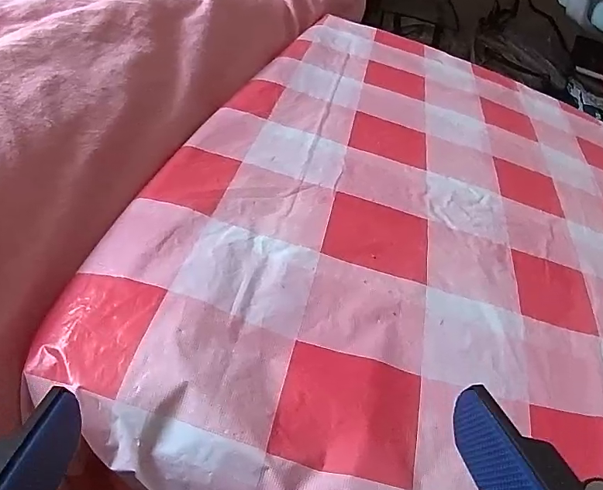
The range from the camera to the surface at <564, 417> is 0.190m.
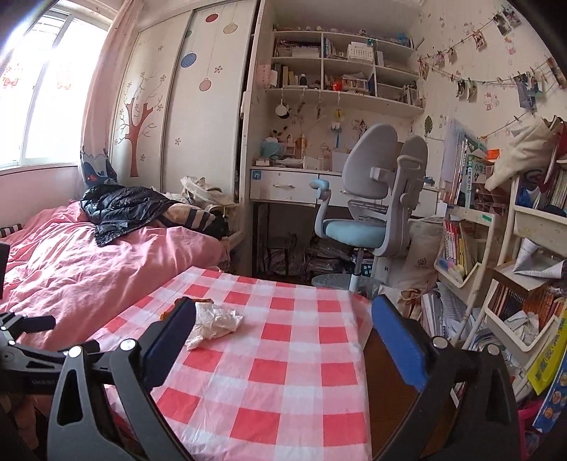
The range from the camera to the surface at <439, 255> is 0.782m.
